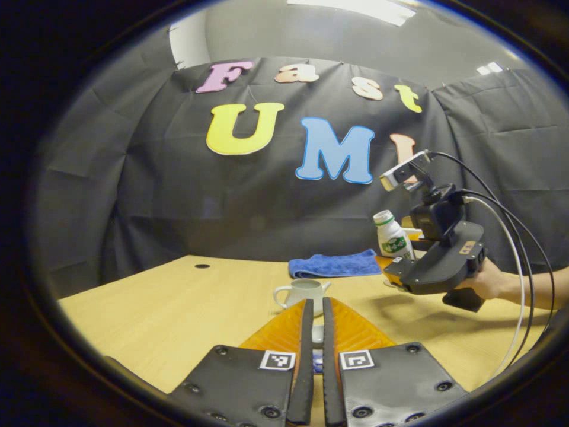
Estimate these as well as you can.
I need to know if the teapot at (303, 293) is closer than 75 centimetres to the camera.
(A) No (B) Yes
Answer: (B) Yes
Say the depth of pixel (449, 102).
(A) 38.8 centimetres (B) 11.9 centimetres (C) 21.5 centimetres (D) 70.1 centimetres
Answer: (D) 70.1 centimetres
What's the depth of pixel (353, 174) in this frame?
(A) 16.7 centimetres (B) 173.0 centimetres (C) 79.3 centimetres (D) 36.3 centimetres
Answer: (C) 79.3 centimetres
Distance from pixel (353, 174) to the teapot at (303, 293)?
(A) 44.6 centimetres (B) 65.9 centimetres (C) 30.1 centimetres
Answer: (B) 65.9 centimetres
